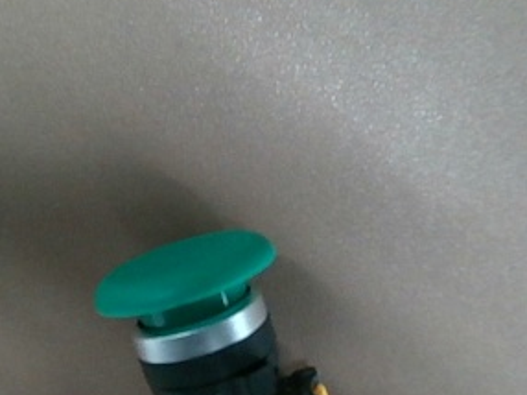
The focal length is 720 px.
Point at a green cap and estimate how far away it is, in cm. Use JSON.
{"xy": [190, 283], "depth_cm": 13.7}
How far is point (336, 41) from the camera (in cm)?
16.2
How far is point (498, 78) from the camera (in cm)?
16.3
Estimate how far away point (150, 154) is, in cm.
16.5
